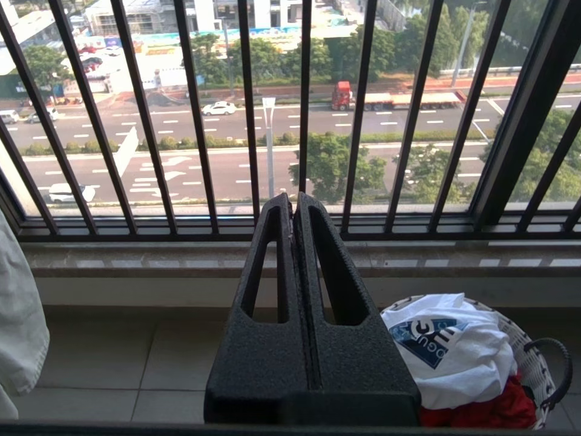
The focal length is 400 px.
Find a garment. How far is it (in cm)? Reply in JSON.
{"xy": [451, 341], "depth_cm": 77.1}
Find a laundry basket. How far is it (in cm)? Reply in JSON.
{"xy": [532, 364], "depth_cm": 84.4}
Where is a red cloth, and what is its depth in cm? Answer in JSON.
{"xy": [508, 412], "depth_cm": 74.6}
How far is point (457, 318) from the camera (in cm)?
81.0
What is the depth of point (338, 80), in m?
0.888
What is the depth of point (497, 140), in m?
1.004
